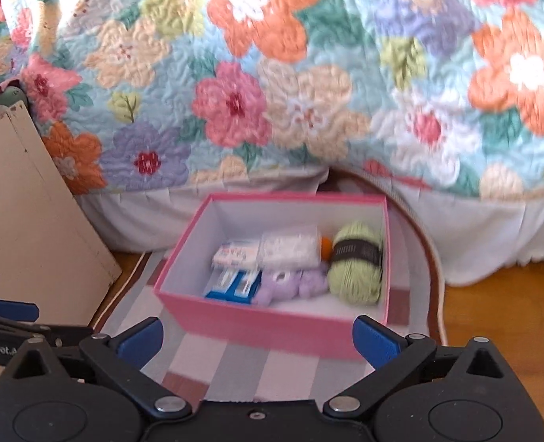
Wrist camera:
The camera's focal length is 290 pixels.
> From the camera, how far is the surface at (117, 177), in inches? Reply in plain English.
Along the camera's viewing axis, the surface at (117, 177) is 18.8 inches out.
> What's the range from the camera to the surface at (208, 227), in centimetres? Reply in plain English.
From where the picture was taken, the surface at (208, 227) is about 48.5 centimetres away.
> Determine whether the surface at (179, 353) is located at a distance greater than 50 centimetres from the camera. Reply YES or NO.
NO.
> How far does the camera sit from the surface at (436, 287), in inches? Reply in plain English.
The distance between the lens and the surface at (436, 287) is 15.3 inches.
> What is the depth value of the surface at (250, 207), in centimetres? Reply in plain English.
Along the camera's viewing axis, the surface at (250, 207) is 48.0 centimetres out.
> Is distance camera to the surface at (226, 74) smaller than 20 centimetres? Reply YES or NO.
NO.
